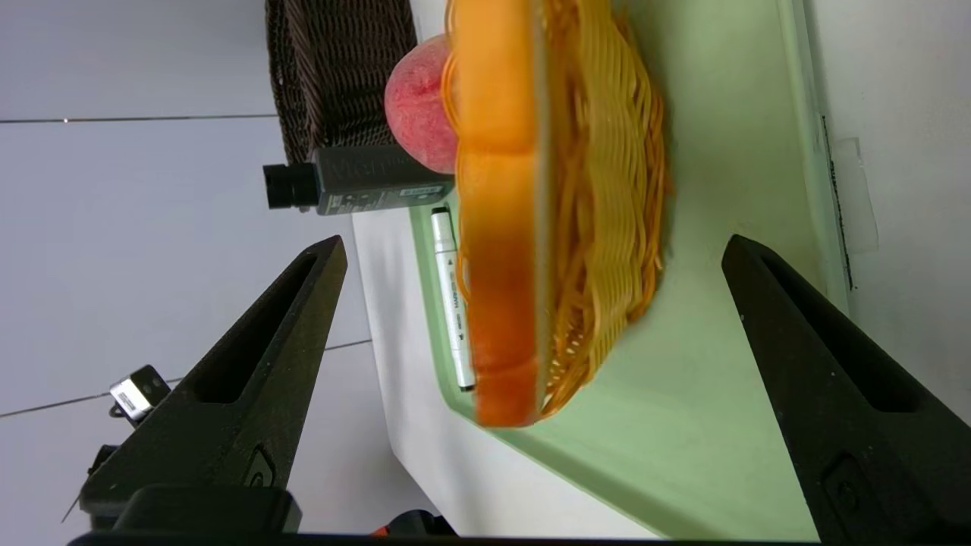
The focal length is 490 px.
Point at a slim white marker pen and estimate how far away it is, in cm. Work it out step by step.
Location: (453, 321)
Edges: (438, 207), (466, 391)
Span in the image = √((466 - 438)² + (391 - 207)²) = 186 px
True span ≈ 15.1 cm
Distance = focal length × true span / span in the image = 490 × 15.1 / 186 = 39.8 cm
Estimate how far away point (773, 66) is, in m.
0.14
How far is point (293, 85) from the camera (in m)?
0.62
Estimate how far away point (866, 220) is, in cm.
12.9
